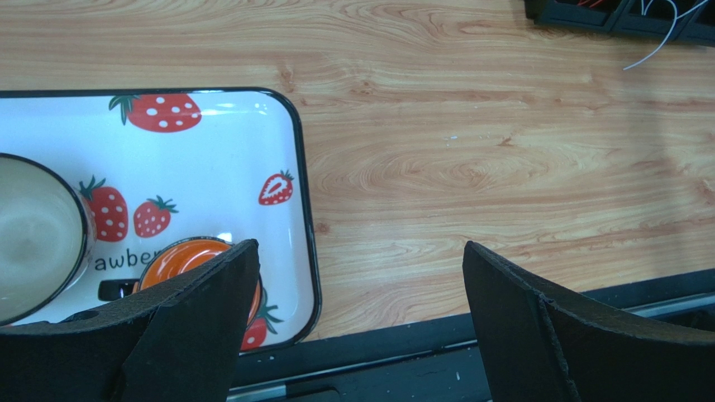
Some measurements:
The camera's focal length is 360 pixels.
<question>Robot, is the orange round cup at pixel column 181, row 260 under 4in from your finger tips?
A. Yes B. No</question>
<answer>B. No</answer>
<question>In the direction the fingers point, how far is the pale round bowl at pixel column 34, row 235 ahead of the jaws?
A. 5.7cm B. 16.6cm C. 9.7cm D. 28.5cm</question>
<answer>C. 9.7cm</answer>
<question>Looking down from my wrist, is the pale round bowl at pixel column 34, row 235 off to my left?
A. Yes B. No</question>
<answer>A. Yes</answer>
